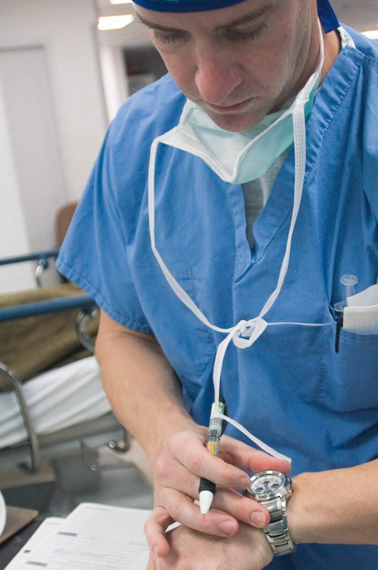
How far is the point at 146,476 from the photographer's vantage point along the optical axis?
9.96ft

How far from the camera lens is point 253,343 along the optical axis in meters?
0.87

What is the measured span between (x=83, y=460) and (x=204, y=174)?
7.71 feet

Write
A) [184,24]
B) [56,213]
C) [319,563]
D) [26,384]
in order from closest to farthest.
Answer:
[184,24], [319,563], [26,384], [56,213]

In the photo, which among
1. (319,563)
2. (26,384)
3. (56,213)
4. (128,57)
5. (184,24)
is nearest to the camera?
(184,24)

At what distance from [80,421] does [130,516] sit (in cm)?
153

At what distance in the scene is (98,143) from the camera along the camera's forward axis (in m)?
6.58

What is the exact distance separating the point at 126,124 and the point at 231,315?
1.16 ft

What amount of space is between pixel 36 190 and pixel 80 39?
1391 millimetres

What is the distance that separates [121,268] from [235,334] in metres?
0.28

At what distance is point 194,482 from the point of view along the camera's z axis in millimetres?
758

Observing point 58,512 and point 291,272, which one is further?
point 58,512

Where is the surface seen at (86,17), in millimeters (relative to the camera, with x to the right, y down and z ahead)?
(-900, -2358, 6467)

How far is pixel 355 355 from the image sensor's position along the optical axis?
0.81 meters

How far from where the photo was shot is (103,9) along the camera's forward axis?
871 cm

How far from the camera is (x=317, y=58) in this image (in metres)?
0.87

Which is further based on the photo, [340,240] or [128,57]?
[128,57]

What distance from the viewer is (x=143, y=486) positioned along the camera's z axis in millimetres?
2967

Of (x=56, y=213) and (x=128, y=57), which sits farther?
(x=128, y=57)

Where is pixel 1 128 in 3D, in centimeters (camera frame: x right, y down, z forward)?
(-103, -86, 400)

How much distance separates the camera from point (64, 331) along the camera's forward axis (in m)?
2.74

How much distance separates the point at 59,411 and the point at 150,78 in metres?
9.02

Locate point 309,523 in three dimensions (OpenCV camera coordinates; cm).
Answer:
(13, 26, 73)
